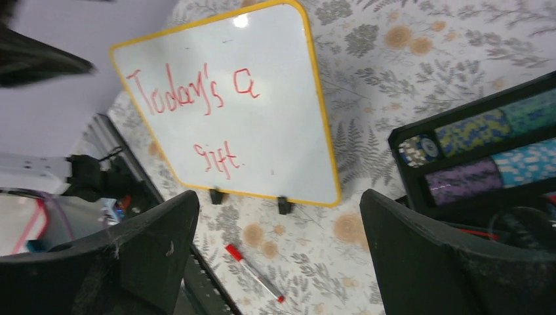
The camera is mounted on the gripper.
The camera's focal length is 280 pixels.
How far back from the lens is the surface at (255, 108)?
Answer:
The depth of the surface at (255, 108) is 37.7 centimeters.
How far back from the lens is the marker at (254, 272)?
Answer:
The depth of the marker at (254, 272) is 48.8 centimeters.
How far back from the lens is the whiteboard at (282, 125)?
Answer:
The depth of the whiteboard at (282, 125) is 37.2 centimeters.
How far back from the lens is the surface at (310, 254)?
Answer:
The depth of the surface at (310, 254) is 44.8 centimeters.
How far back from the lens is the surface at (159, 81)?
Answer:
The depth of the surface at (159, 81) is 43.0 centimeters.
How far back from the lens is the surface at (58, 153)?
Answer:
The depth of the surface at (58, 153) is 85.0 centimeters.
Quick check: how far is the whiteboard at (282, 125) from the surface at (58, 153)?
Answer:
The vector from the whiteboard at (282, 125) to the surface at (58, 153) has a length of 82.9 centimeters.
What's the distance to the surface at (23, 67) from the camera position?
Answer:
The distance from the camera to the surface at (23, 67) comes out to 25.5 centimeters.
